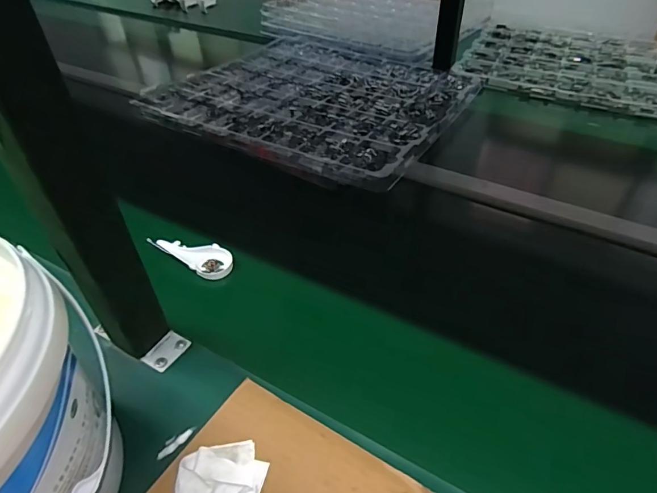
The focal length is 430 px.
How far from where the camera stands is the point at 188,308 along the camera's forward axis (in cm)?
55.1

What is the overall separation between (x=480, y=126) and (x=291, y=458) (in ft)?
2.957

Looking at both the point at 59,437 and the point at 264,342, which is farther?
the point at 264,342

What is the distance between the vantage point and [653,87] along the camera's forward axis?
908mm

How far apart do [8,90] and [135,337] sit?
0.779ft

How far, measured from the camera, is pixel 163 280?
0.552 metres

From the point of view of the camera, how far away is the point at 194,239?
0.559 m

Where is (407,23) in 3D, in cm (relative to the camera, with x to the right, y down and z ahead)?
(21.8, -60.8, 117.3)

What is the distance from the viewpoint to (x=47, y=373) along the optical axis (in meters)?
0.239

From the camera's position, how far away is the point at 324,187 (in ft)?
2.135

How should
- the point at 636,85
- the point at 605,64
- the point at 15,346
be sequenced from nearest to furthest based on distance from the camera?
the point at 15,346
the point at 636,85
the point at 605,64

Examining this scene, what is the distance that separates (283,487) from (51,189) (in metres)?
0.273

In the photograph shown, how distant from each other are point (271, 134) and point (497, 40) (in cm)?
79.8

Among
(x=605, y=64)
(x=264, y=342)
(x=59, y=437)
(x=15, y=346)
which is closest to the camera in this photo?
(x=15, y=346)

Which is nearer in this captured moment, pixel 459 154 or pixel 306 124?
pixel 306 124

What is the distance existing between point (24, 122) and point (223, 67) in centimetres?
81.3

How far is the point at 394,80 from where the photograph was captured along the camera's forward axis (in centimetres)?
93.4

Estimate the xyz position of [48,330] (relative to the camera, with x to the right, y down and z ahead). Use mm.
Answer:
(-158, 48, 252)

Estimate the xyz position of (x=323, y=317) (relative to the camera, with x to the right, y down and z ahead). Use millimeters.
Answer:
(-7, 109, 670)

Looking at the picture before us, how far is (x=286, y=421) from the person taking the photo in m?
0.378

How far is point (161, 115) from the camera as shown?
818mm

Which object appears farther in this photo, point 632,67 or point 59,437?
point 632,67

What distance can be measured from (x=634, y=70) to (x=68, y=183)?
1.192m
